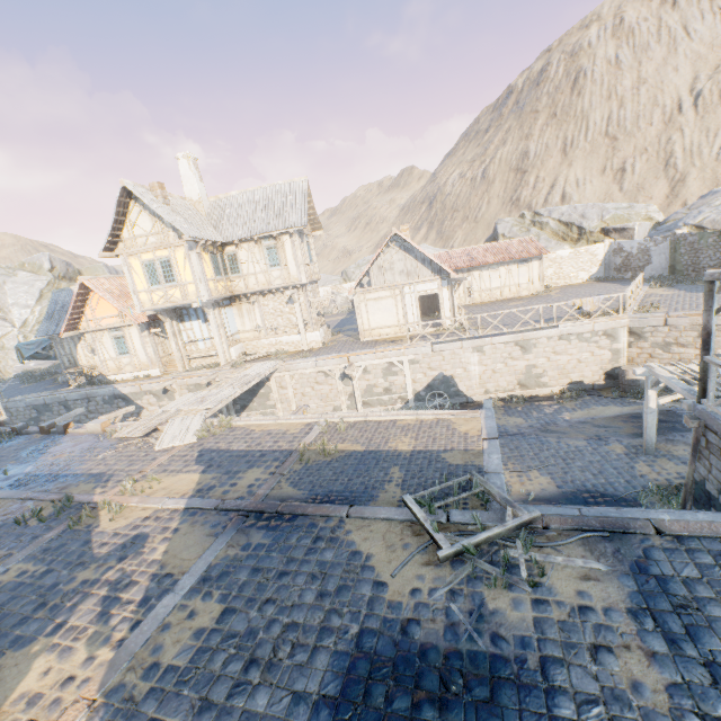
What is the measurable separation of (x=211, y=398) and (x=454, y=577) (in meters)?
12.1

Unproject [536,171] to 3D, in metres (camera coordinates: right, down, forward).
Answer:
(29.34, -31.41, 60.00)

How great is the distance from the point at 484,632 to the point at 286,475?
5.20 m

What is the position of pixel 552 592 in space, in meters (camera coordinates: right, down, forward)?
(2.39, 2.88, 4.48)

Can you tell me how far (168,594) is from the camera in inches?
214

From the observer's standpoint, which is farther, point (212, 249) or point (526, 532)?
point (212, 249)

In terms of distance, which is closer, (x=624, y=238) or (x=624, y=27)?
(x=624, y=238)

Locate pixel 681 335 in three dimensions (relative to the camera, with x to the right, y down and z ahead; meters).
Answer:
(13.96, -1.10, 15.70)

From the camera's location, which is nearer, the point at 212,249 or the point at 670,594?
the point at 670,594

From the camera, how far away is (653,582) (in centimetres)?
438

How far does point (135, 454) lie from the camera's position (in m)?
10.9

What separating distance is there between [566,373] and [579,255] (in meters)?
18.3

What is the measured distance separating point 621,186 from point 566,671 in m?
61.7

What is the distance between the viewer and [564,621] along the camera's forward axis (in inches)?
162

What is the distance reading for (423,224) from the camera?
78.8 meters

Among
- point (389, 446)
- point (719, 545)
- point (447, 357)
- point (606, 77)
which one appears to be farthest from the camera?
point (606, 77)

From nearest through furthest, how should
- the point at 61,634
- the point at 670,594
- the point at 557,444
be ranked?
1. the point at 670,594
2. the point at 61,634
3. the point at 557,444

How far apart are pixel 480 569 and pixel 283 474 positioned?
477 cm

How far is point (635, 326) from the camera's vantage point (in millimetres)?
16594

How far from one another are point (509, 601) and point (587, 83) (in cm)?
8597

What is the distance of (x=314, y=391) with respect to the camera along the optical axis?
19484mm

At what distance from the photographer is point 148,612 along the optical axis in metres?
5.20

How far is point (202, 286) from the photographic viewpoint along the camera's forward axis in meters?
18.7
